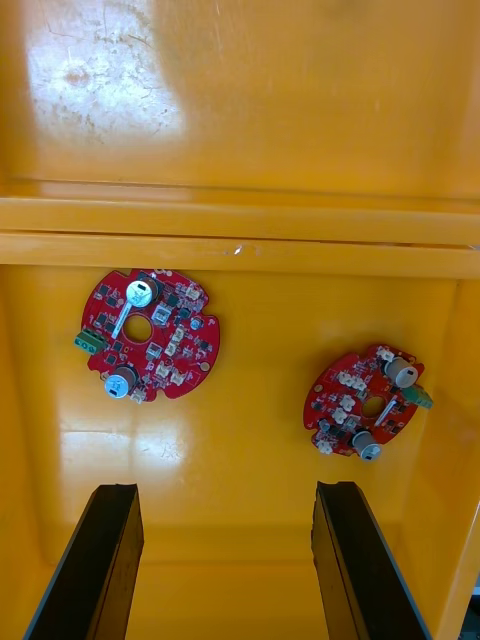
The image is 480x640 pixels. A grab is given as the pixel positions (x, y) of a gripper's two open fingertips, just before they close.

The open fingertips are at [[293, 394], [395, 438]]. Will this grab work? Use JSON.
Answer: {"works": true}

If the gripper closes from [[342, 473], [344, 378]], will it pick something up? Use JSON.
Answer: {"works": false, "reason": "finger_hits_object"}

